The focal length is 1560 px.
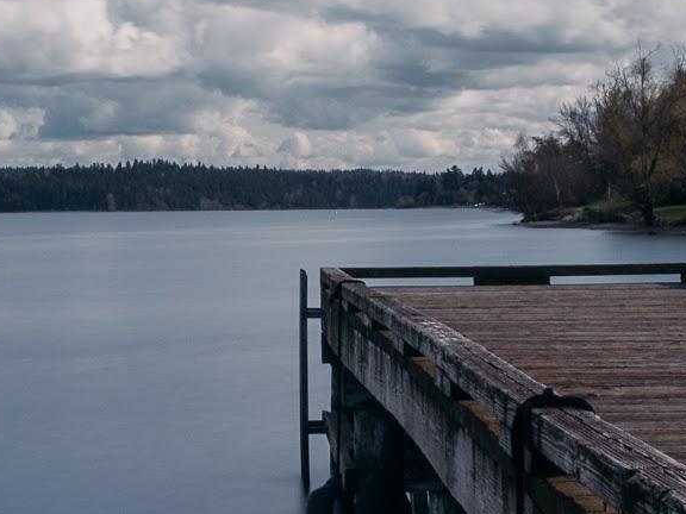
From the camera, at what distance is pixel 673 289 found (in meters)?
18.3

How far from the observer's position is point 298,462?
23.0 metres

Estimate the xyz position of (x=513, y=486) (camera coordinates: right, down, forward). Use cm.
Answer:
(78, 105, 713)

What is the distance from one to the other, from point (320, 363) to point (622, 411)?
87.3 ft

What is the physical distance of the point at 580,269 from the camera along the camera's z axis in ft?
64.2

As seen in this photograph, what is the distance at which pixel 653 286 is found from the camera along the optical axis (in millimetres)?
18943

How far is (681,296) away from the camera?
17030mm

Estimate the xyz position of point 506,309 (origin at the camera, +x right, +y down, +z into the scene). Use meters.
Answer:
(1.59, 0.52, 15.22)

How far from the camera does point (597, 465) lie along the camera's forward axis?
16.9ft

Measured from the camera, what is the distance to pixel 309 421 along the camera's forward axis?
21.0 m

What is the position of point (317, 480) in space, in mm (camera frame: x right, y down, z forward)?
(-363, 3120, 21710)

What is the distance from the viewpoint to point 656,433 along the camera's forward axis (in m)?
7.27

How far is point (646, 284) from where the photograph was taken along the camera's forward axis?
63.2 feet
